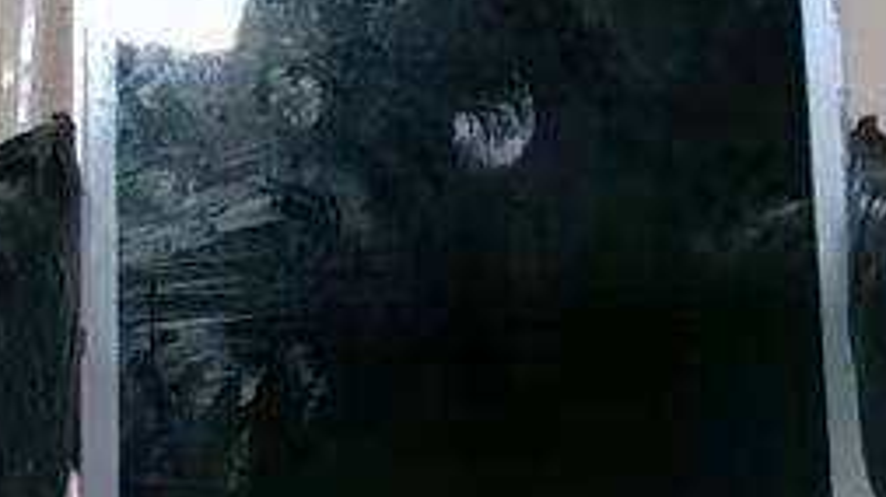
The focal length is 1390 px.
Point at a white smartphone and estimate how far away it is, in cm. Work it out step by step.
Pixel: (471, 477)
Opposite edges: (83, 16), (832, 13)
Size in pixels = √((832 - 83)² + (16 - 13)²) = 749 px
True size ≈ 5.2 cm
Depth = focal length · true size / size in pixels = 1390 · 5.2 / 749 = 9.7 cm
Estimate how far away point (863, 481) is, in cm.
9.2
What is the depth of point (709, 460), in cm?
9.1
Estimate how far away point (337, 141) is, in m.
0.093
